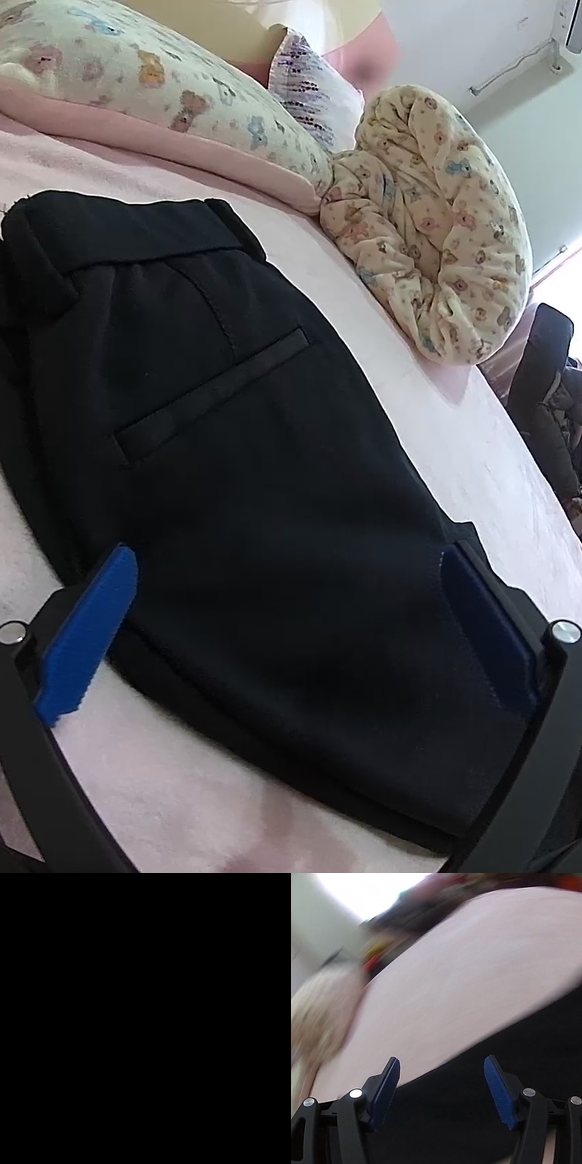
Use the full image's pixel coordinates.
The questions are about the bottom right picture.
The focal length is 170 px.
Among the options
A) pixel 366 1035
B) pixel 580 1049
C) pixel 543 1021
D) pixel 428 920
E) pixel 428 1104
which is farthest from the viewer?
pixel 428 920

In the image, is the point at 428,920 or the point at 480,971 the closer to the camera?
the point at 480,971

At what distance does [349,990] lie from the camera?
903mm

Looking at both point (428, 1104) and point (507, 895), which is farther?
point (507, 895)

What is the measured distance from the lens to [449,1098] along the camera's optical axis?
8.46 inches

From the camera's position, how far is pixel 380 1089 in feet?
0.262

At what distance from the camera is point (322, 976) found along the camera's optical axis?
875 mm

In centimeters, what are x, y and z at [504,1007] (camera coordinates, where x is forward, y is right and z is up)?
(26.1, 11.0, 1.8)

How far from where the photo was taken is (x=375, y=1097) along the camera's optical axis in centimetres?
7.2

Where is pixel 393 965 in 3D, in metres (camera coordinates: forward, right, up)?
(1.046, -0.277, 0.338)

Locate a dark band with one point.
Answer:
(539, 1057)

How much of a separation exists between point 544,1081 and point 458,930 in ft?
2.348

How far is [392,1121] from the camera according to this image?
0.246m

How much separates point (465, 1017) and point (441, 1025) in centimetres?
5.5

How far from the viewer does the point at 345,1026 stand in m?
0.756

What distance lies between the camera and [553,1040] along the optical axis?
16.7 centimetres

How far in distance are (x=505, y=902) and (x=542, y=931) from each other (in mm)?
390

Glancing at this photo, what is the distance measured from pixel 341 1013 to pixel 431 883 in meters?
1.437
